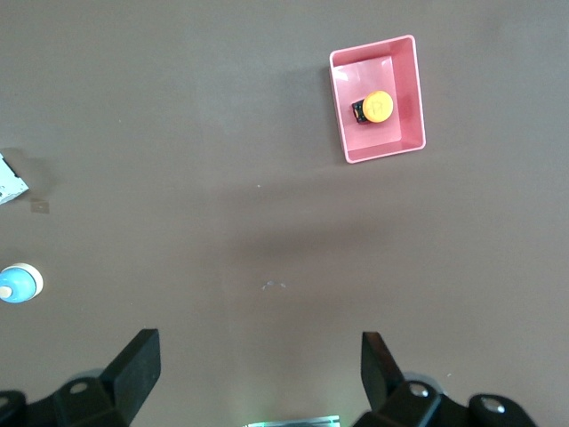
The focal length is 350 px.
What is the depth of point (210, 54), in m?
0.496
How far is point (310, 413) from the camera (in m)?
0.655
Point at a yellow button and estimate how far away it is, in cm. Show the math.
Position in the image: (378, 102)
Edges: (378, 91), (378, 122)
Size in the image = 122 - 91 = 31 px
Actual size: about 3.9 cm
Distance from the camera = focal length * actual size / size in the image = 350 * 3.9 / 31 = 44.0 cm
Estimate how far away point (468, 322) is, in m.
0.609
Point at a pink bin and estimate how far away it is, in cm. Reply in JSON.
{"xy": [382, 66], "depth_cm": 50.1}
